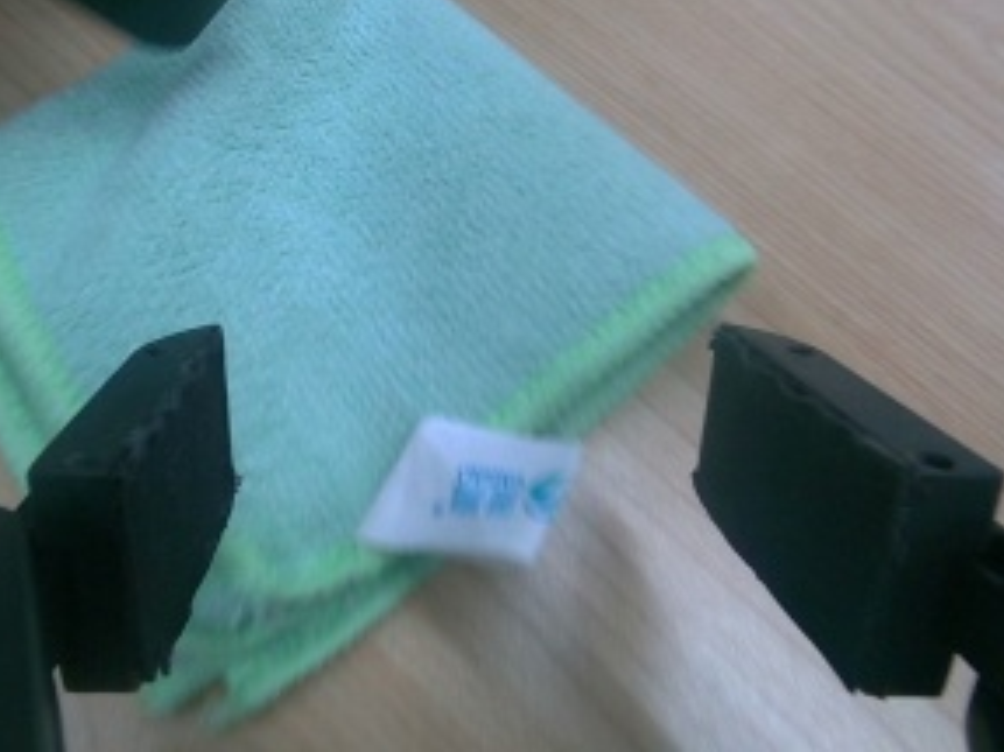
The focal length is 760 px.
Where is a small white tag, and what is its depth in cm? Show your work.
Pixel: (470, 498)
Endpoints: (388, 479), (553, 509)
Apparent size = sqrt((553 - 388)^2 + (509 - 479)^2) = 168 px
Real size: about 2.8 cm
Distance = focal length * real size / apparent size = 760 * 2.8 / 168 = 12.7 cm
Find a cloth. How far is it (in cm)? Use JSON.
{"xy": [323, 183], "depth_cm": 14.9}
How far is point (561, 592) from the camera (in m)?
0.129
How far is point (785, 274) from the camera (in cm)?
15.5
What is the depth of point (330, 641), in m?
0.126
